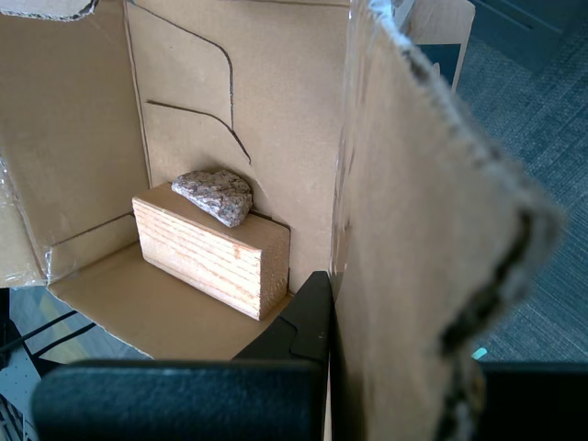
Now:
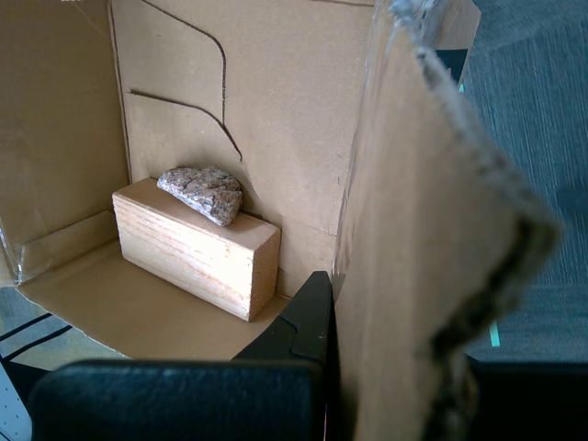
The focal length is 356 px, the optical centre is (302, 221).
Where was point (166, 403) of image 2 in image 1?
on the gripper
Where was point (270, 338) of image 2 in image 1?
on the gripper
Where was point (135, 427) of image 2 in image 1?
on the gripper
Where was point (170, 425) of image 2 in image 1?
on the gripper
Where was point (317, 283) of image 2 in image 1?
on the gripper
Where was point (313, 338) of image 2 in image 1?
on the gripper
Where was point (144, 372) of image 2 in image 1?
on the gripper
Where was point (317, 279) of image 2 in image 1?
on the gripper
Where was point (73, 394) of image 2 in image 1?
on the gripper
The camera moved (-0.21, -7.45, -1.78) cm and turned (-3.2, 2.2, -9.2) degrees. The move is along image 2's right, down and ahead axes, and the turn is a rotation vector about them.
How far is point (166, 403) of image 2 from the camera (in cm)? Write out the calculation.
In image 1: it moves with the camera, so can't triangulate
Depth by eye ≈ 3.5 cm
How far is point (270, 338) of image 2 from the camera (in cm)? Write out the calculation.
In image 1: it moves with the camera, so can't triangulate
Depth by eye ≈ 6.5 cm
